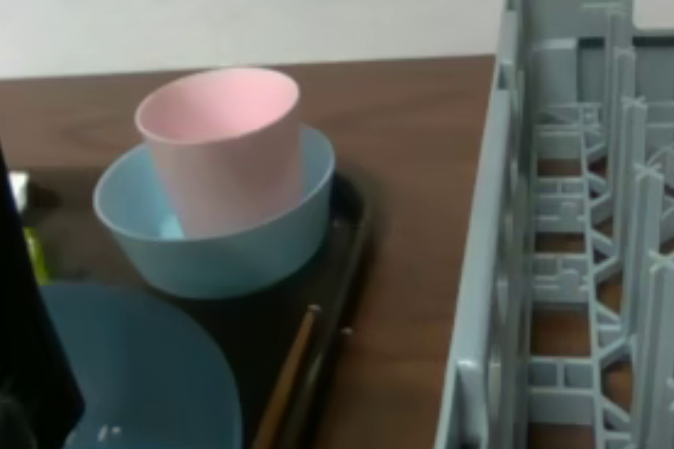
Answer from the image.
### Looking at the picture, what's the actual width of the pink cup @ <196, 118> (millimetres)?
approx. 66 millimetres

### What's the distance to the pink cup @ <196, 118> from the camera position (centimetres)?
approx. 38.8 centimetres

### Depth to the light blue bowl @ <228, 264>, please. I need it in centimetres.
approx. 36.2 centimetres

